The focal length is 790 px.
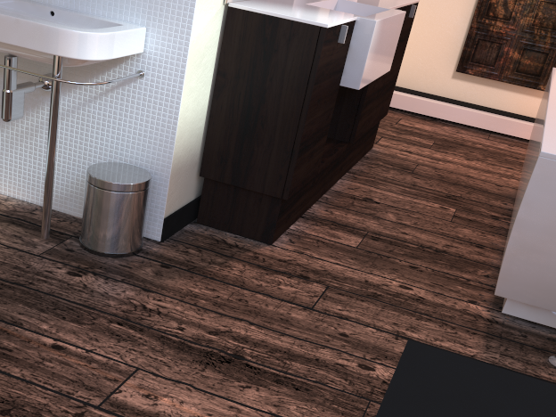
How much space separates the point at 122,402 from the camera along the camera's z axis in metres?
1.96

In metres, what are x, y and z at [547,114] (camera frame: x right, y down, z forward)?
(0.99, -0.35, 2.94)

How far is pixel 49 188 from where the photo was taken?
2.59m

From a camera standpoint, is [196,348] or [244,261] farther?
[244,261]

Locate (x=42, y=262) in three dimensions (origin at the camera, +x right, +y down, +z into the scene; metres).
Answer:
(-0.78, 0.18, 2.59)

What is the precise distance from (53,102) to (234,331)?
0.91 metres

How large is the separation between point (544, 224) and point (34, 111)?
1.82 metres

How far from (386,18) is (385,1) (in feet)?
2.47

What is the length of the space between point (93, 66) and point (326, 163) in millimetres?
1199

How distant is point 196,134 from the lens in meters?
2.91

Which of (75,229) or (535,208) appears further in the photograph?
(75,229)

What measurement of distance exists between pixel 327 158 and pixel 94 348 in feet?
5.57

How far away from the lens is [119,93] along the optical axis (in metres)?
2.75

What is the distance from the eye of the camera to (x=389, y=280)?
294 centimetres

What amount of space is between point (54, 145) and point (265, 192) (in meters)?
0.81

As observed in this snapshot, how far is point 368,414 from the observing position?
2.10 meters

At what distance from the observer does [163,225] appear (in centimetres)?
288

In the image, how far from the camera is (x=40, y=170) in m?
2.97

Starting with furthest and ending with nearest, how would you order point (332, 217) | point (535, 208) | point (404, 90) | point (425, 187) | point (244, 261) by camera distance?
point (404, 90)
point (425, 187)
point (332, 217)
point (244, 261)
point (535, 208)

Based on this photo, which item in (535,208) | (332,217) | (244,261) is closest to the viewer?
(535,208)

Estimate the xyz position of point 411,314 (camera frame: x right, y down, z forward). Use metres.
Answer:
(0.46, 0.36, 2.70)

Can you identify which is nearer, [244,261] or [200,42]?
[200,42]

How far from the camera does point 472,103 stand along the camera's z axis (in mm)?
5779
